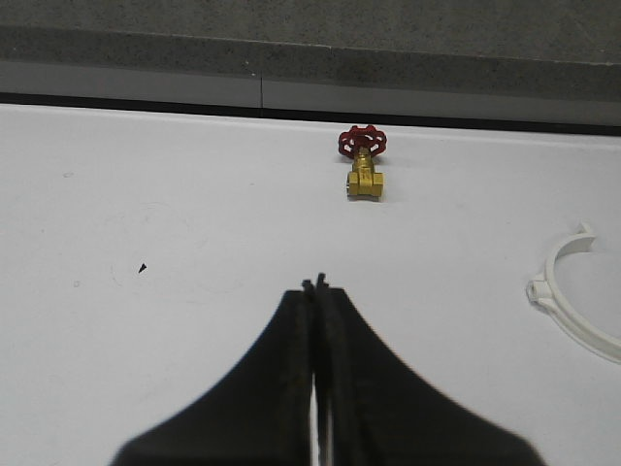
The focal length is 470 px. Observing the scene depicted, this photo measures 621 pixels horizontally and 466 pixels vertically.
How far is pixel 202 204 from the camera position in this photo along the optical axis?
1.519ft

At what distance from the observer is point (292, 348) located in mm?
90

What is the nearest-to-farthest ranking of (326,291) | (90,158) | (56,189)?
(326,291) < (56,189) < (90,158)

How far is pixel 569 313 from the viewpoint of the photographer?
14.83 inches

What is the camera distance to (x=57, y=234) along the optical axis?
0.42m

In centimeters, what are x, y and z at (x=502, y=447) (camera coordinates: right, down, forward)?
(2.3, 2.9, 5.9)

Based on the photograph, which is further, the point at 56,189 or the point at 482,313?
the point at 56,189

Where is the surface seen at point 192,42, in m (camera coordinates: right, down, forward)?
(-0.124, -0.177, 0.499)

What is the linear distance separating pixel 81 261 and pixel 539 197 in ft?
1.46

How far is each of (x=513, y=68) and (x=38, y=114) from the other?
529 millimetres

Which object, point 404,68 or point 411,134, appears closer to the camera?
point 404,68

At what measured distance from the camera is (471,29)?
0.55 m

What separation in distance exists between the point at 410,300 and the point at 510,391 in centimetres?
9.8

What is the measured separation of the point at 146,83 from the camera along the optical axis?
541 mm

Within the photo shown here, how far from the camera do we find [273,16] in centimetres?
54.4

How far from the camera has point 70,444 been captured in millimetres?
306

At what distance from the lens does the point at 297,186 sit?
0.49 m

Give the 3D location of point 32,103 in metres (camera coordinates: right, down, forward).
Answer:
(-0.326, -0.126, 0.561)

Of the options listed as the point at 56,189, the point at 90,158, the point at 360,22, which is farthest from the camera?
the point at 360,22

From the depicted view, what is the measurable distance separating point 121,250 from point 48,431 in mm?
152

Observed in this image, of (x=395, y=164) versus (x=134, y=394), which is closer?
(x=134, y=394)

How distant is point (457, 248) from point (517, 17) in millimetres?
328

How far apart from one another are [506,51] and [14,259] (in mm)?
520
